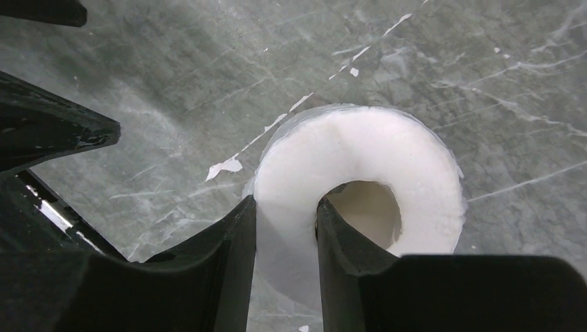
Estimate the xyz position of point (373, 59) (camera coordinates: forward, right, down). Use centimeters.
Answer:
(24.3, 6.0, -8.5)

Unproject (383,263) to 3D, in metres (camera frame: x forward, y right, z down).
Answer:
(0.072, 0.020, 0.024)

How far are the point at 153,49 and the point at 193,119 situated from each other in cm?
6.0

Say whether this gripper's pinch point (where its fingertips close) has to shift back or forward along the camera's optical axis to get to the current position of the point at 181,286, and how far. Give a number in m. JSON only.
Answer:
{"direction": "back", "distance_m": 0.095}

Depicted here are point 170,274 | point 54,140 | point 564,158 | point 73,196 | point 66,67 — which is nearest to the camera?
point 170,274

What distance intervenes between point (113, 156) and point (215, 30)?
0.432 feet

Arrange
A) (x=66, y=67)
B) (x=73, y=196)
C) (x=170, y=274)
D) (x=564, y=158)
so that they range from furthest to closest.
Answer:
1. (x=564, y=158)
2. (x=73, y=196)
3. (x=66, y=67)
4. (x=170, y=274)

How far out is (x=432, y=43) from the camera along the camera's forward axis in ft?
0.80

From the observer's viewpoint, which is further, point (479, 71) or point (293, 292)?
point (479, 71)

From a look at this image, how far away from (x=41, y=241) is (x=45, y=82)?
134 mm

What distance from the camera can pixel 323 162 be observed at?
0.429 feet

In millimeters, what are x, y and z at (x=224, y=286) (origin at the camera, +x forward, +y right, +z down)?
(83, -21, 34)

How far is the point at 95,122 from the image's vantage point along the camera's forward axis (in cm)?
13.0

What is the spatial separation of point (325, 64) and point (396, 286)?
22.5 cm

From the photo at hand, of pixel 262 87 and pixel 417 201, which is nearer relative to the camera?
pixel 417 201

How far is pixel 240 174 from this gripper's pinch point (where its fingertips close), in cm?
11.5

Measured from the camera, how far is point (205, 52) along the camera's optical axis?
233 mm

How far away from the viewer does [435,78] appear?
0.25 metres

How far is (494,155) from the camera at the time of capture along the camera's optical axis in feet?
0.88

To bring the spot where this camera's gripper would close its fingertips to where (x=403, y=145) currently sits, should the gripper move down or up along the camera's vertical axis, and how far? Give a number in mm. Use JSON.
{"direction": "up", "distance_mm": 27}

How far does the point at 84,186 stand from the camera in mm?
248

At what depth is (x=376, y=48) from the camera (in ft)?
0.79

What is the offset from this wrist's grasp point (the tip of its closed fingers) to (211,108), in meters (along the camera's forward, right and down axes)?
(0.093, -0.065, -0.064)

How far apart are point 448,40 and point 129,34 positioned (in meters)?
0.25

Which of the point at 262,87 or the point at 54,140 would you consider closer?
the point at 54,140

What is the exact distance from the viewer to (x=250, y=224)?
124mm

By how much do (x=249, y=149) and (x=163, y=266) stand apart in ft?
0.63
